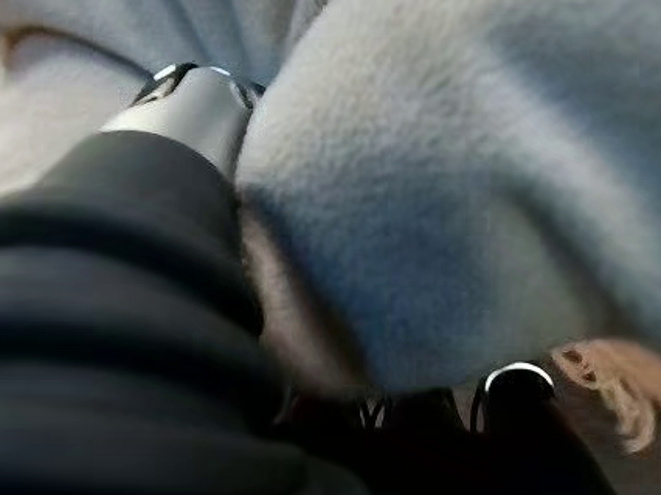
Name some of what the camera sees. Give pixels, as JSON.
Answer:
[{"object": "cushion", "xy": [595, 72]}]

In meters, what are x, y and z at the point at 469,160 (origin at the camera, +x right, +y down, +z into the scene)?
(0.020, -0.013, 0.069)

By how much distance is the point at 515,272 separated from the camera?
0.07m

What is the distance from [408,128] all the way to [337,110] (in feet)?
0.04

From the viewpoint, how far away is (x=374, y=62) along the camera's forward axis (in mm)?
72

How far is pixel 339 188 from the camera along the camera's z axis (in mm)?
75

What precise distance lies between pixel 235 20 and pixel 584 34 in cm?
6.8

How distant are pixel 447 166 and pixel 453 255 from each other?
14 mm

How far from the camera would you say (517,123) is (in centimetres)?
6.6

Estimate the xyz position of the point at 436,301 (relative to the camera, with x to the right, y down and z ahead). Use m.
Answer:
(0.017, 0.009, 0.079)

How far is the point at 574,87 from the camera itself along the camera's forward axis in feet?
0.20

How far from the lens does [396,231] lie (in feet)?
0.25

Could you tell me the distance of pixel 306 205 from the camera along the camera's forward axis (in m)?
0.08

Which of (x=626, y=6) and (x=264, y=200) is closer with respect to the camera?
(x=626, y=6)

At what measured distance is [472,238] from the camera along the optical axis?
73mm

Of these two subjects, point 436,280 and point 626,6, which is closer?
point 626,6
